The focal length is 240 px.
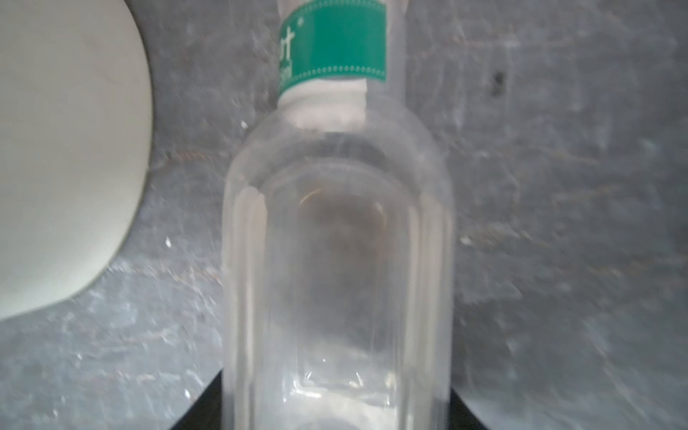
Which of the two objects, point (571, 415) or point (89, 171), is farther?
point (89, 171)

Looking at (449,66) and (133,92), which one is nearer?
(449,66)

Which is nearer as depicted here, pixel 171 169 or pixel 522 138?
pixel 522 138

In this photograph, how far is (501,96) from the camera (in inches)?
3.66

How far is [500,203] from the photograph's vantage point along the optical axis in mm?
93

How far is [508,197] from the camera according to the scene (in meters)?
0.09

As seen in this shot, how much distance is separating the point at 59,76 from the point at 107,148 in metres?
0.03

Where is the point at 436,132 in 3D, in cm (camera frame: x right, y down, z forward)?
(4.4, -3.2, 9.9)

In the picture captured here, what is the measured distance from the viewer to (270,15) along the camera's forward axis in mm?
119

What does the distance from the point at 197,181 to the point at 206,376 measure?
99 millimetres

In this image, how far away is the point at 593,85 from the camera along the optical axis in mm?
86

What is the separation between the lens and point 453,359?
98mm

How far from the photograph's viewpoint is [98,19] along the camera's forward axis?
0.12 metres

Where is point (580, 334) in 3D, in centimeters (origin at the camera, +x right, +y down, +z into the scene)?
(9.1, 4.0, 8.7)

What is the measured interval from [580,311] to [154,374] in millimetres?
207

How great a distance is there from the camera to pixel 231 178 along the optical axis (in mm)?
123

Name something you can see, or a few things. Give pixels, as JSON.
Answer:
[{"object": "green-banded bottle", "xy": [335, 242]}]

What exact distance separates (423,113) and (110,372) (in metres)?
0.23
